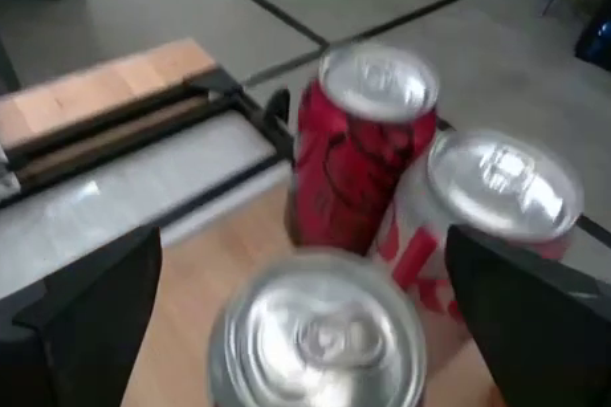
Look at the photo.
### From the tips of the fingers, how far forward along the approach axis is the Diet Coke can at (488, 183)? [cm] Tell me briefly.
Close to 5.2 centimeters.

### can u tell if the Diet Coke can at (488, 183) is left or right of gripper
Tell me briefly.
Looks like right.

